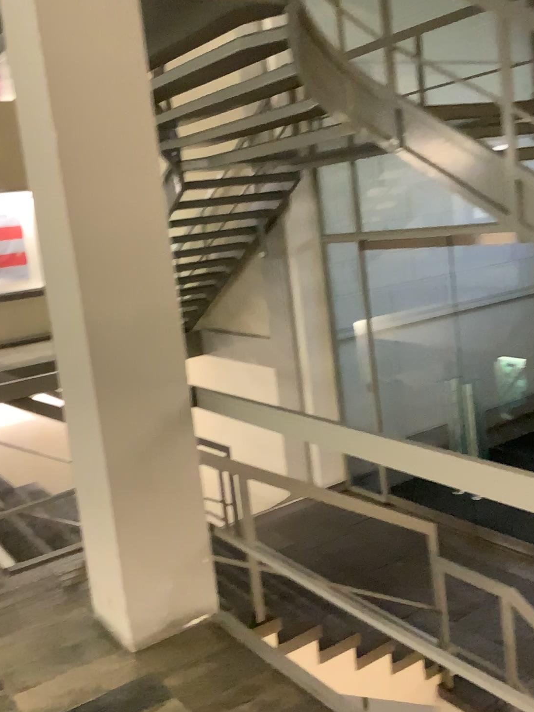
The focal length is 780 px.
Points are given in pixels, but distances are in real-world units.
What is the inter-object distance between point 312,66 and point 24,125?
2.57m

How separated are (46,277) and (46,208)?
249 millimetres

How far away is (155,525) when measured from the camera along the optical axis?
2.92 meters

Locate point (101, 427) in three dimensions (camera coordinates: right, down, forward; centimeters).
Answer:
(-58, 25, 275)

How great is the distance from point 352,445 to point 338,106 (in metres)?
3.20

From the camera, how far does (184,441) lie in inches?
117

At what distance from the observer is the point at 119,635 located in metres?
2.91

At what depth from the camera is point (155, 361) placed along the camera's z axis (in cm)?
285

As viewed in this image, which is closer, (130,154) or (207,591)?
(130,154)

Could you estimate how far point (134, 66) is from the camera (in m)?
2.72

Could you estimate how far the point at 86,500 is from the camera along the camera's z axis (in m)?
2.88

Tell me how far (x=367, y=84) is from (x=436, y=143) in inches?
27.9

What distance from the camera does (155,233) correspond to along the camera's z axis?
2.77m

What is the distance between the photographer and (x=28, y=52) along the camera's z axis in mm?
2541

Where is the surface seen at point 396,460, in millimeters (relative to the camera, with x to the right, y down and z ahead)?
(316, 254, 1935)

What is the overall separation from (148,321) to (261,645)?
1214 mm

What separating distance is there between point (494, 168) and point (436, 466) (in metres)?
2.73

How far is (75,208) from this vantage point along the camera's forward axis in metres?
2.62

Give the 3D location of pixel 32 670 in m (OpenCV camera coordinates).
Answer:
(-0.83, 1.11, 2.80)
